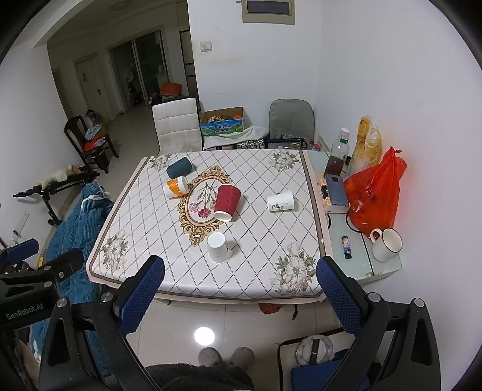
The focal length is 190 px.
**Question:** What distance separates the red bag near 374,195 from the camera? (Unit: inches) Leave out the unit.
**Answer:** 20.2

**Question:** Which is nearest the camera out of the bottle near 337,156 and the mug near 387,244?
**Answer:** mug

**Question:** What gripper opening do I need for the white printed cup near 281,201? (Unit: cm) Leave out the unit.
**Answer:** 6.6

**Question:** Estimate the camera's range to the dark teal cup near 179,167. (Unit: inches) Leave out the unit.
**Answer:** 31.3

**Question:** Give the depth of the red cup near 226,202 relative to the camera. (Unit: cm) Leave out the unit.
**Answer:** 63.0

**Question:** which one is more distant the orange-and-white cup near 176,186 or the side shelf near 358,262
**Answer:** orange-and-white cup

